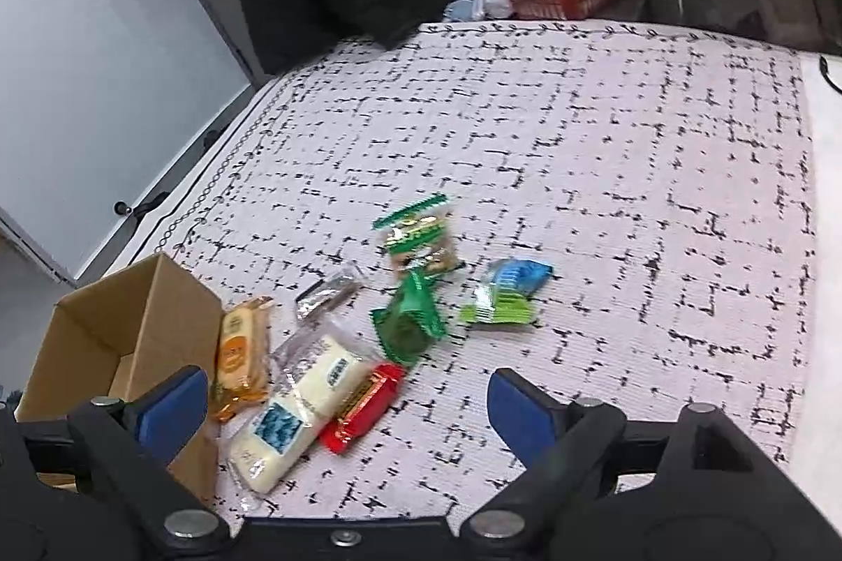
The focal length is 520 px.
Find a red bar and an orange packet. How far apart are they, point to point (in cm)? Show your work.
Red bar: pixel (362, 406), depth ≈ 31.4 cm
Orange packet: pixel (240, 354), depth ≈ 39.1 cm
Offset across the image ≈ 9.3 cm
Depth offset = 39.1 − 31.4 = 7.7 cm
Total distance = √(offset across the image² + depth offset²) = √(9.3² + 7.7²) = 12.1 cm
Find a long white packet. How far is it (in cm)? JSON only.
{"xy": [299, 416], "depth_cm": 31.7}
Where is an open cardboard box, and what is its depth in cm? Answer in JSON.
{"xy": [163, 305], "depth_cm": 36.7}
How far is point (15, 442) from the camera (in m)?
0.068
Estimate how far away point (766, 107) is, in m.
0.312
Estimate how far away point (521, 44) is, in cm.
50.6
